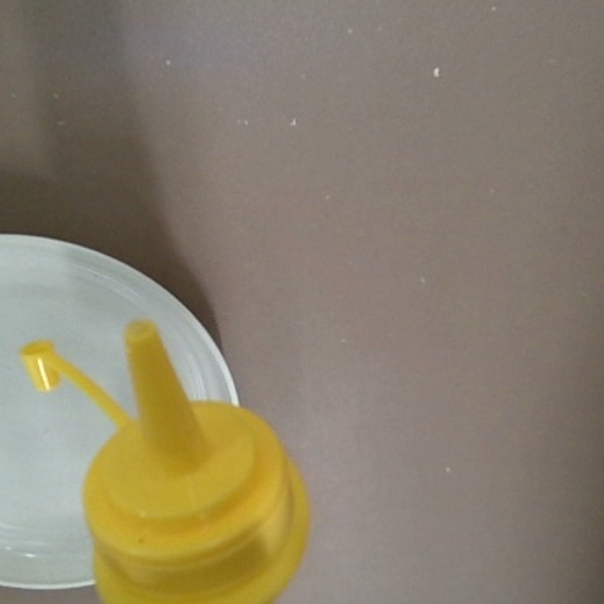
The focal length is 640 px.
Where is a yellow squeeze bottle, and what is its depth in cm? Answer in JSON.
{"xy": [192, 493], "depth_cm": 11.4}
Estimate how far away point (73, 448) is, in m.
0.332
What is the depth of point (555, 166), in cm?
29.4
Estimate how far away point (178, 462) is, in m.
0.117
